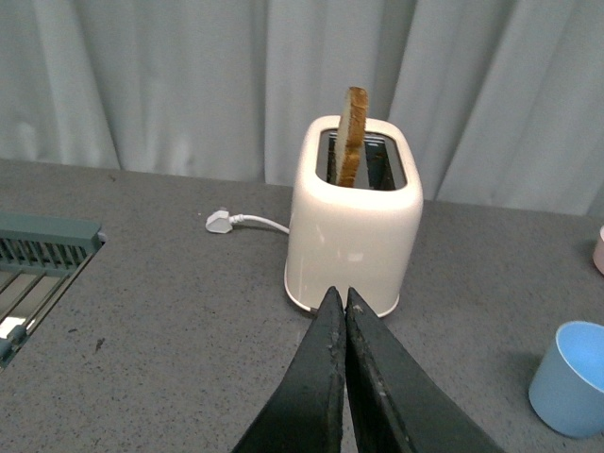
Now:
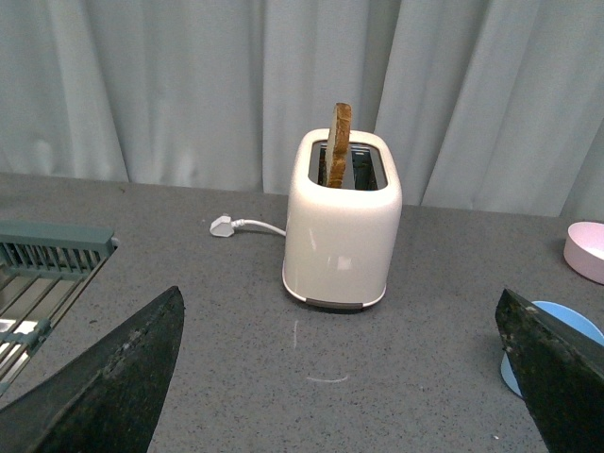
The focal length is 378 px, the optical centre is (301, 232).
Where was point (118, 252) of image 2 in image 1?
[104, 249]
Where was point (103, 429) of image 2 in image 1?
on the gripper
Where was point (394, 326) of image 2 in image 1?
[408, 340]
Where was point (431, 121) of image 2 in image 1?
[451, 108]
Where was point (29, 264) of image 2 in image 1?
[10, 259]
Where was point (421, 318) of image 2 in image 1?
[438, 331]
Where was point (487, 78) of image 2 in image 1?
[517, 61]
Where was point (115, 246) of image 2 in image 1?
[102, 242]
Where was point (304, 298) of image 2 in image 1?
[308, 308]
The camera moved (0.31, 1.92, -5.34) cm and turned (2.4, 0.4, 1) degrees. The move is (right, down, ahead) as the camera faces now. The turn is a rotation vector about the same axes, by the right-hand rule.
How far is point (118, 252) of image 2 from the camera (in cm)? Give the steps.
Match in image 1: (104, 249)
Lens distortion: small
Corrected for the turn = (104, 249) rotated by (-2.4, -0.4, -1) degrees = (101, 268)
Shift in x = 101 - 118 = -17 px
Pixels from centre = 101 - 301 = -200 px
Depth = (focal length * move right - pixels from centre * move ahead) / shift = (378 * 0.31 - (-200) * (-5.34)) / (-17) = (117.18 - 1068) / (-17) = -950.82 / (-17) = 55.9 cm
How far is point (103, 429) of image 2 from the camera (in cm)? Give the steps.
Match in image 1: it moves with the camera, so can't triangulate
Estimated depth ≈ 6.7 cm
